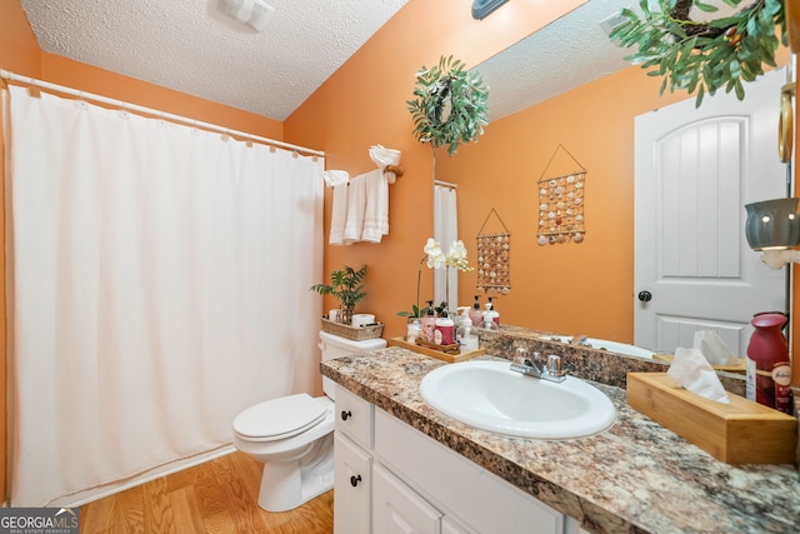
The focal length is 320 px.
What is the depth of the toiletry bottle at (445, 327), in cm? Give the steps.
Edges: (445, 308), (445, 345)
Real span ~ 13.8 cm
Span in pixels = 345 - 308 = 37 px
Depth = focal length * real span / span in pixels = 320 * 13.8 / 37 = 119.4 cm
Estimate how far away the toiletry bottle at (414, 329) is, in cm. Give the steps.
Edges: (415, 317), (412, 344)
Real span ~ 11.0 cm
Span in pixels = sqrt((415 - 412)**2 + (344 - 317)**2) = 27 px
Depth = focal length * real span / span in pixels = 320 * 11.0 / 27 = 130.4 cm
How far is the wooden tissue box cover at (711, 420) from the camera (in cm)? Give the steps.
Edges: (626, 389), (796, 453)
Real span ~ 30.4 cm
Span in pixels = sqrt((796 - 626)**2 + (453 - 389)**2) = 182 px
Depth = focal length * real span / span in pixels = 320 * 30.4 / 182 = 53.5 cm
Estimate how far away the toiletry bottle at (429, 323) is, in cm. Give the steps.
Edges: (430, 300), (426, 341)
Real span ~ 15.9 cm
Span in pixels = sqrt((430 - 426)**2 + (341 - 300)**2) = 41 px
Depth = focal length * real span / span in pixels = 320 * 15.9 / 41 = 124.1 cm
